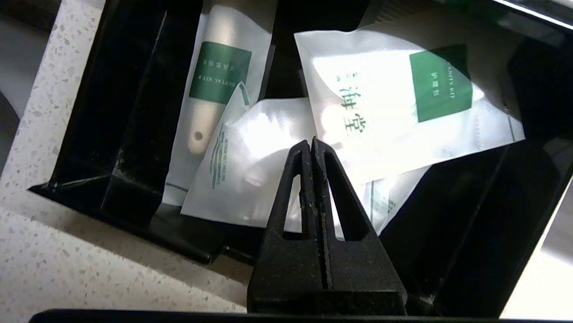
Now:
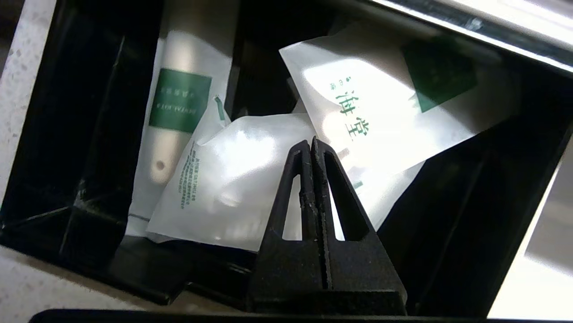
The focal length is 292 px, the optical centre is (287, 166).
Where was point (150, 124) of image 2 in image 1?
[190, 94]
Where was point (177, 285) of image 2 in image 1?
[215, 248]
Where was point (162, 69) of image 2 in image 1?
[204, 42]
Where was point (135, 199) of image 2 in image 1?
[172, 169]
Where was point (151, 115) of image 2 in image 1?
[191, 86]
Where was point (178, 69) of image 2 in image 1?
[219, 42]
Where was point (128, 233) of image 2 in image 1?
[165, 202]
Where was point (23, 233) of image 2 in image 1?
[71, 193]
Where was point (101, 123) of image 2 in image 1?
[141, 95]
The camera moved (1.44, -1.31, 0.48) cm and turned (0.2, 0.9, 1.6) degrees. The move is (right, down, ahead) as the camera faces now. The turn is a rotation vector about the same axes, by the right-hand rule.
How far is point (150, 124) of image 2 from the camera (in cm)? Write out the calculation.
Same point in image 1: (190, 94)
Lens distortion: small
Without the rotation = (190, 94) rotated by (-0.2, -0.9, -1.6) degrees = (183, 98)
Parallax in x = 183 - 150 = 33 px
Pixels from centre = 183 - 287 = -104 px
Depth = (focal length * move right - pixels from centre * move ahead) / parallax = (292 * 1.44 - (-104) * 0.48) / 33 = (420.48 - (-49.92)) / 33 = 470.4 / 33 = 14.3 cm
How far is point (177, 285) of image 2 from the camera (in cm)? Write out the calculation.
Same point in image 1: (215, 248)
Lens distortion: small
Without the rotation = (215, 248) rotated by (-0.2, -0.9, -1.6) degrees = (212, 251)
Parallax in x = 212 - 177 = 35 px
Pixels from centre = 212 - 287 = -75 px
Depth = (focal length * move right - pixels from centre * move ahead) / parallax = (292 * 1.44 - (-75) * 0.48) / 35 = (420.48 - (-36)) / 35 = 456.48 / 35 = 13.0 cm
